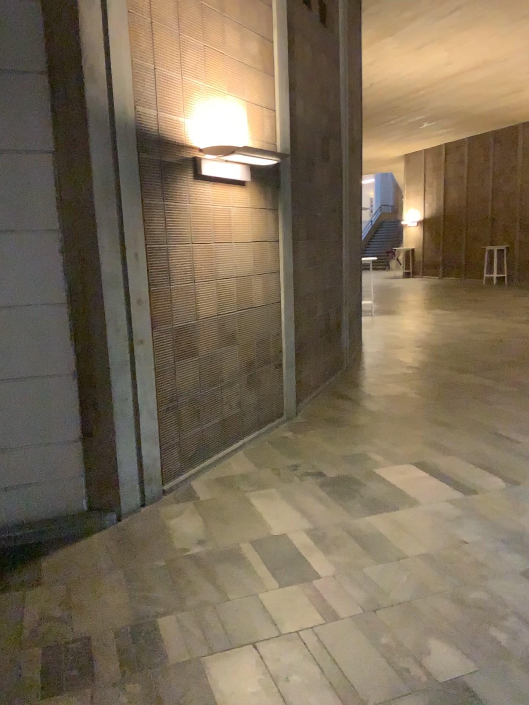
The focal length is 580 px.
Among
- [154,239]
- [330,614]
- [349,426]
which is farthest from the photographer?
[349,426]

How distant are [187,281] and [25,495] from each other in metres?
1.61

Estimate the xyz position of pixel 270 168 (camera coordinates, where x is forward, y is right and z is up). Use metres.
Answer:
(4.64, 0.05, 1.40)

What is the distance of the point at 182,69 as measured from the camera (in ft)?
11.8

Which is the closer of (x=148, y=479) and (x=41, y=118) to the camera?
(x=41, y=118)

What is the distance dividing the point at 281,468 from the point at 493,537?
1.48 m

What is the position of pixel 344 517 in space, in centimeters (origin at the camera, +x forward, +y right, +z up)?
(332, 46, -98)

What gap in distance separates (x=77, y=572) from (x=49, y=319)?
134 centimetres

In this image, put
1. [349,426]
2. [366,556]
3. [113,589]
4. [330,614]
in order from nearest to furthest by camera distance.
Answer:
[330,614], [113,589], [366,556], [349,426]

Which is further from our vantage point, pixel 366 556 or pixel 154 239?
pixel 154 239

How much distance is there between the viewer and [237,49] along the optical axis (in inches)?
161

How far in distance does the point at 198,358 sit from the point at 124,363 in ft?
2.40

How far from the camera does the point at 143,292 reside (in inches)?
136

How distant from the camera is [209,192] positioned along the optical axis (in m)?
3.94

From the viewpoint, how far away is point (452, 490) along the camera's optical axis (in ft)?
11.9

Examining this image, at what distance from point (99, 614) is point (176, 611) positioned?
0.33 meters

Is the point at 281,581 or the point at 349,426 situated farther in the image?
the point at 349,426

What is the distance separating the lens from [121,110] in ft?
10.4

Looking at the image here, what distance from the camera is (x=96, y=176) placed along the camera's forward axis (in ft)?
10.2

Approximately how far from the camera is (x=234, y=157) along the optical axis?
13.6ft

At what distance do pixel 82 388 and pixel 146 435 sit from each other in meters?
0.49

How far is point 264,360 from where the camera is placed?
189 inches

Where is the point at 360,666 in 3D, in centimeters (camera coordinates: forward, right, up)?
(214, 36, -118)
